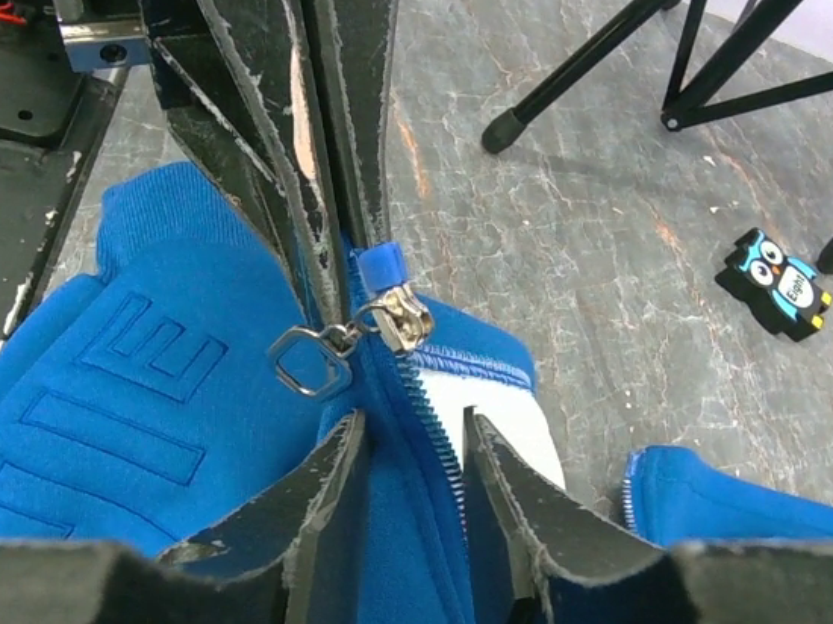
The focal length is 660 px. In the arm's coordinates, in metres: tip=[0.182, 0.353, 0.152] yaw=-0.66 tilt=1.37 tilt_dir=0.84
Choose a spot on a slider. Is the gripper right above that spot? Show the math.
Slider: pixel (394, 317)
Where the gripper would land: (297, 541)
Offset right in the image ≈ -0.016 m, after correcting for the viewing angle (in raw pixels, the point is right of the landing spot)
Offset up in the image ≈ 0.009 m
Image right, in the arm's axes = (cos(yaw), sin(yaw)) = (cos(-0.66), sin(-0.66)) = (0.790, -0.613)
Image up, in the arm's axes = (-sin(yaw), cos(yaw)) = (0.613, 0.790)
Move = offset right × image right + offset up × image up = -0.016 × (0.790, -0.613) + 0.009 × (0.613, 0.790) = (-0.007, 0.017) m
Target = tip + move = (0.182, 0.353) + (-0.007, 0.017) = (0.175, 0.370) m
Distance to move = √((-0.007)² + 0.017²) = 0.018 m
Lined up (within 0.02 m)? 0.018 < 0.02, so yes
